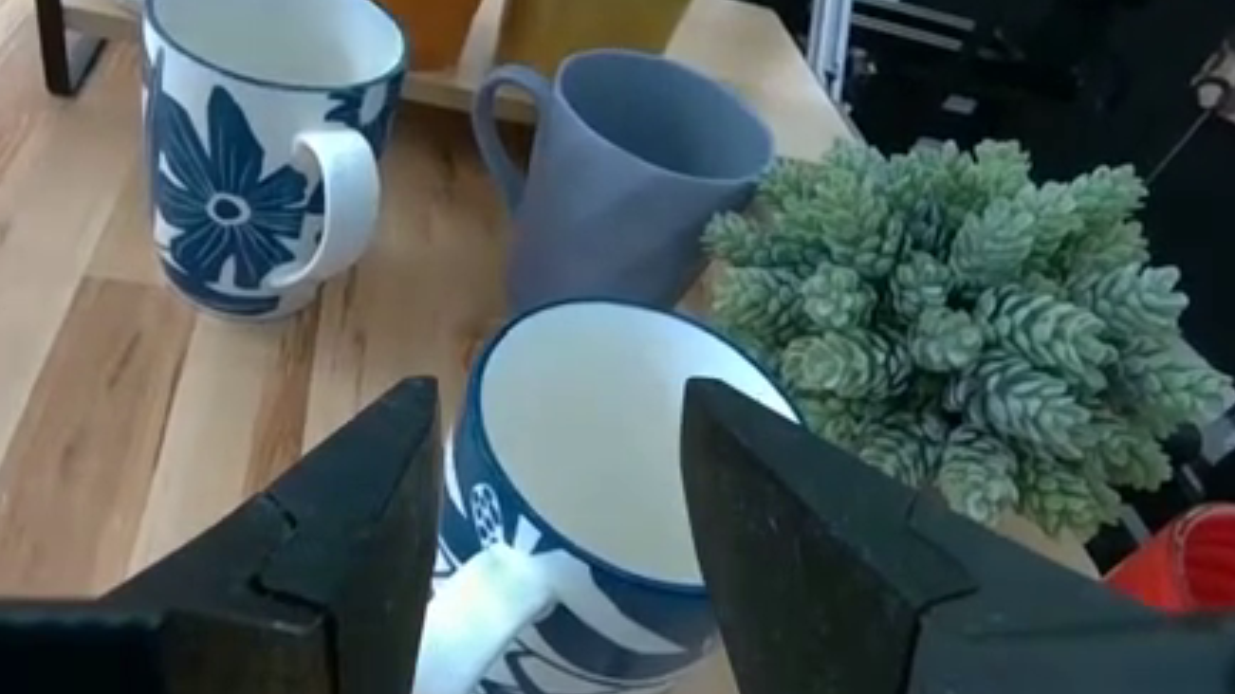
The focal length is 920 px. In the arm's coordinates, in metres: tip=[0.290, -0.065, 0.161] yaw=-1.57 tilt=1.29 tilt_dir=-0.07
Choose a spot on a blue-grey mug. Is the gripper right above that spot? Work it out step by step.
Blue-grey mug: at (570, 627)
Going straight down, the gripper lands: below the image
Gap right in the image ≈ 0.030 m
Gap up in the image ≈ 0.031 m
Image right, in the arm's axes = (cos(yaw), sin(yaw)) = (cos(-1.57), sin(-1.57)) = (0.001, -1.000)
Image up, in the arm's axes = (-sin(yaw), cos(yaw)) = (1.000, 0.001)
Move = gap right * image right + gap up * image up = 0.030 * (0.001, -1.000) + 0.031 * (1.000, 0.001) = (0.031, -0.030) m
Target = tip + move = (0.290, -0.065) + (0.031, -0.030) = (0.321, -0.095) m
Length of the move = sqrt(0.031^2 + (-0.030)^2) = 0.043 m
Lined up (within 0.02 m)? 0.043 >= 0.02, so no
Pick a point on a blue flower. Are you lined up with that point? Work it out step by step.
Blue flower: at (234, 209)
Going straight down, the gripper lands: below the image
Gap right in the image ≈ -0.070 m
Gap up in the image ≈ 0.175 m
Image right, in the arm's axes = (cos(yaw), sin(yaw)) = (cos(-1.57), sin(-1.57)) = (0.001, -1.000)
Image up, in the arm's axes = (-sin(yaw), cos(yaw)) = (1.000, 0.001)
Move = gap right * image right + gap up * image up = -0.070 * (0.001, -1.000) + 0.175 * (1.000, 0.001) = (0.175, 0.070) m
Target = tip + move = (0.290, -0.065) + (0.175, 0.070) = (0.465, 0.005) m
Length of the move = sqrt(0.175^2 + 0.070^2) = 0.188 m
Lined up (within 0.02 m)? 0.188 >= 0.02, so no
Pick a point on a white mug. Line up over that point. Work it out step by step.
White mug: at (271, 44)
Going straight down, the gripper lands: below the image
Gap right in the image ≈ -0.074 m
Gap up in the image ≈ 0.237 m
Image right, in the arm's axes = (cos(yaw), sin(yaw)) = (cos(-1.57), sin(-1.57)) = (0.001, -1.000)
Image up, in the arm's axes = (-sin(yaw), cos(yaw)) = (1.000, 0.001)
Move = gap right * image right + gap up * image up = -0.074 * (0.001, -1.000) + 0.237 * (1.000, 0.001) = (0.237, 0.074) m
Target = tip + move = (0.290, -0.065) + (0.237, 0.074) = (0.527, 0.009) m
Length of the move = sqrt(0.237^2 + 0.074^2) = 0.248 m
Lined up to begin with (within 0.02 m)? 0.248 >= 0.02, so no
